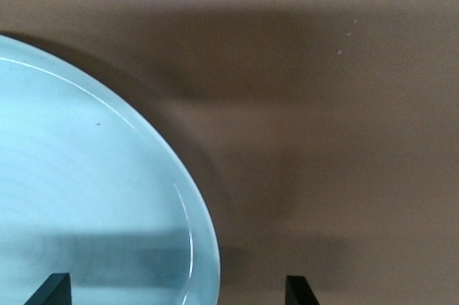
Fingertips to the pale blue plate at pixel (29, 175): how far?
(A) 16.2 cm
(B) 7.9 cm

(B) 7.9 cm

